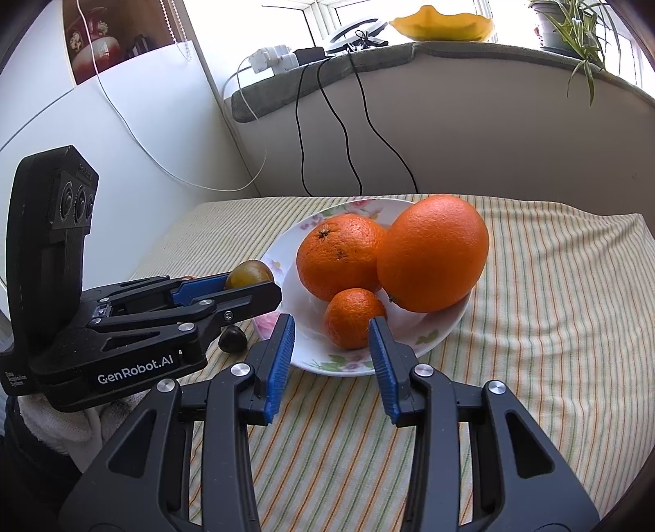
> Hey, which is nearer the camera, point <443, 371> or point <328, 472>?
point <328, 472>
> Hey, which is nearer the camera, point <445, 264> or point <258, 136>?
point <445, 264>
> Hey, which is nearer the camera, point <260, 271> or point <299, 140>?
point <260, 271>
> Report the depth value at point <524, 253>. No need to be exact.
18 centimetres
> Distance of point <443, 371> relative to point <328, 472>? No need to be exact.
10 centimetres
